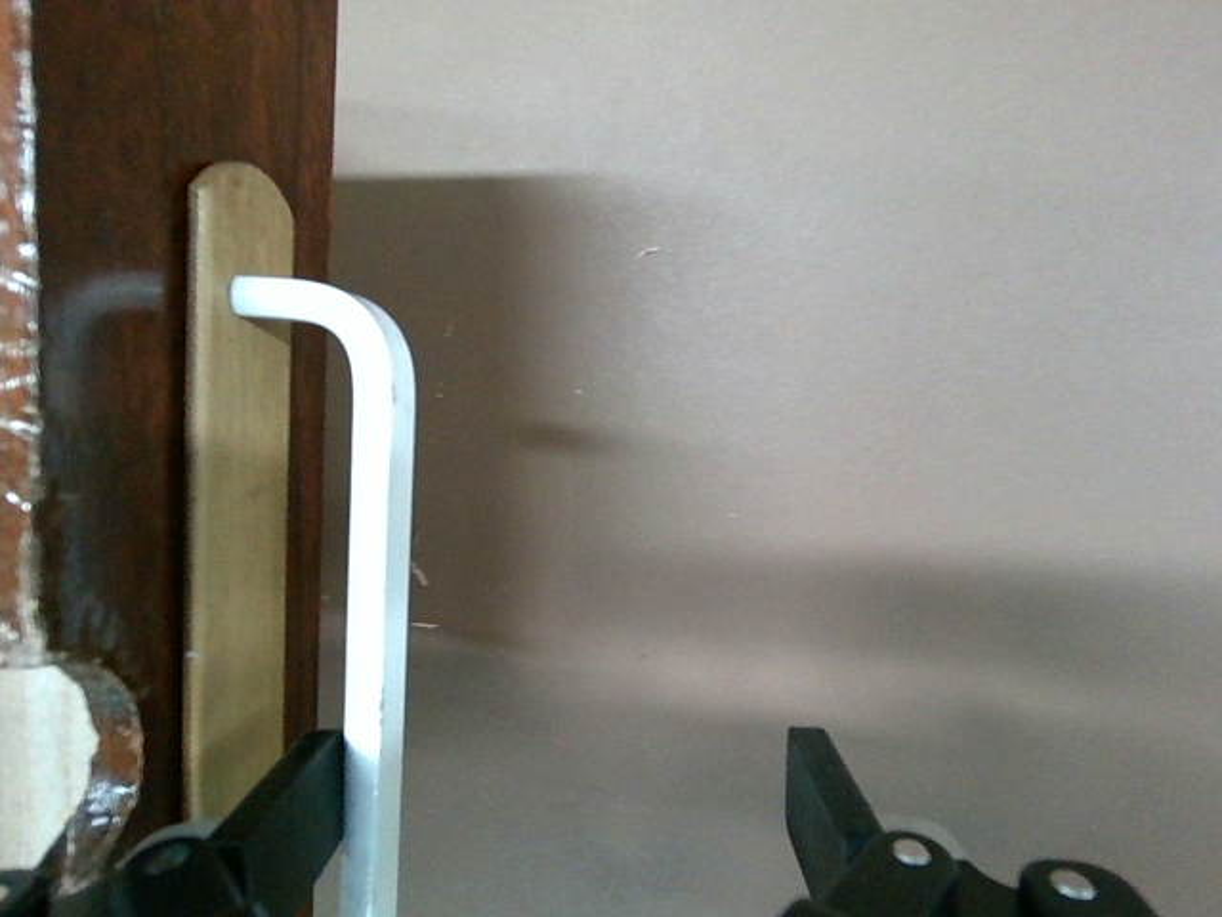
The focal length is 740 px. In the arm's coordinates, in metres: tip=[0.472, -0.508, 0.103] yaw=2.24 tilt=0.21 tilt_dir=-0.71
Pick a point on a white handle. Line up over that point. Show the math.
White handle: pixel (379, 358)
Spot straight below the gripper: (652, 595)
Error right in the image ~ -0.026 m
Error up in the image ~ 0.086 m
Image right, in the arm's axes = (cos(yaw), sin(yaw)) = (cos(2.24), sin(2.24)) = (-0.620, 0.784)
Image up, in the arm's axes = (-sin(yaw), cos(yaw)) = (-0.784, -0.620)
Move = error right * image right + error up * image up = -0.026 * (-0.620, 0.784) + 0.086 * (-0.784, -0.620) = (-0.051, -0.074) m
Target = tip + move = (0.472, -0.508) + (-0.051, -0.074) = (0.421, -0.582) m
Length of the move = sqrt((-0.051)**2 + (-0.074)**2) = 0.090 m
Lined up before moving (within 0.02 m)? 0.090 >= 0.02, so no
